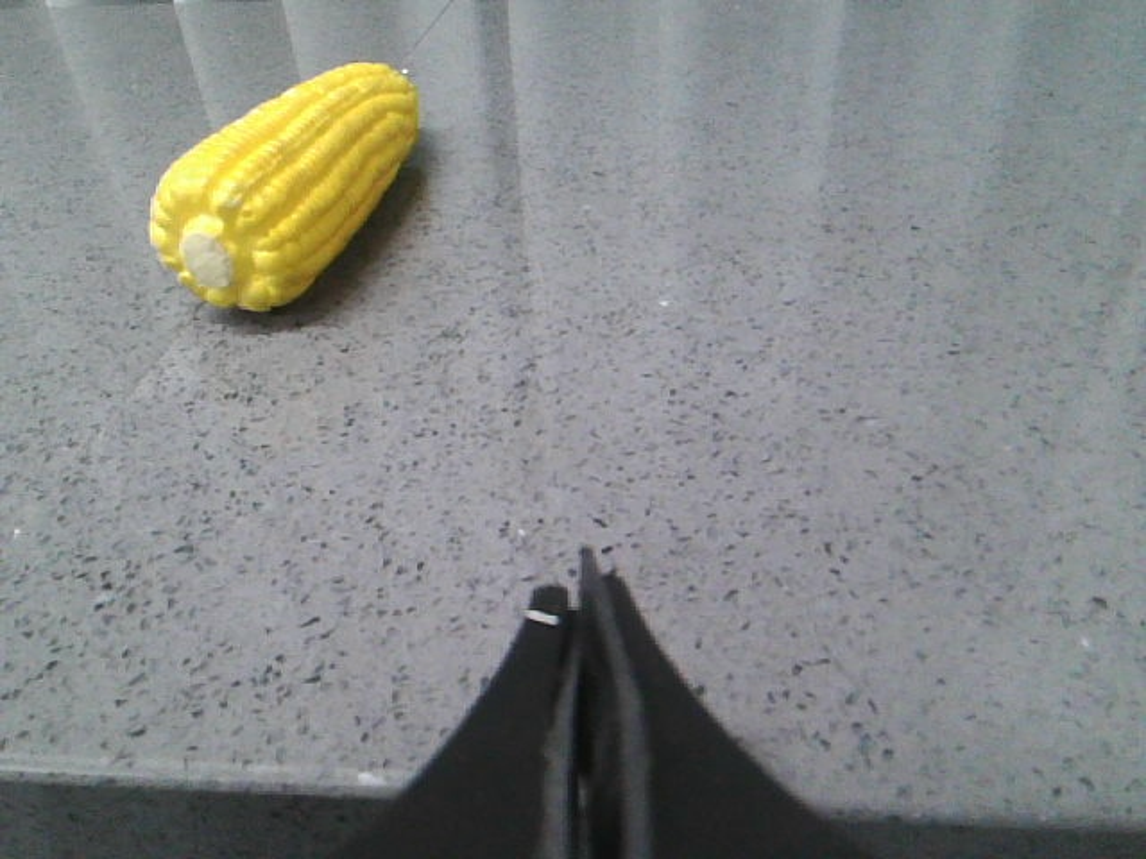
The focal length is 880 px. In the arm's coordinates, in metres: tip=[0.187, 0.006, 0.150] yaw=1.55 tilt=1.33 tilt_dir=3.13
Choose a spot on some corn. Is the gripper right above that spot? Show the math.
Corn: pixel (285, 183)
Spot straight below the gripper: (608, 833)
Error right in the image ≈ -0.086 m
Error up in the image ≈ 0.176 m
Image right, in the arm's axes = (cos(yaw), sin(yaw)) = (cos(1.55), sin(1.55)) = (0.021, 1.000)
Image up, in the arm's axes = (-sin(yaw), cos(yaw)) = (-1.000, 0.021)
Move = error right × image right + error up × image up = -0.086 × (0.021, 1.000) + 0.176 × (-1.000, 0.021) = (-0.178, -0.082) m
New position = tip + move = (0.187, 0.006) + (-0.178, -0.082) = (0.009, -0.076) m
Length of the move = √((-0.178)² + (-0.082)²) = 0.196 m
Lined up (within 0.02 m)? 0.196 ≥ 0.02, so no
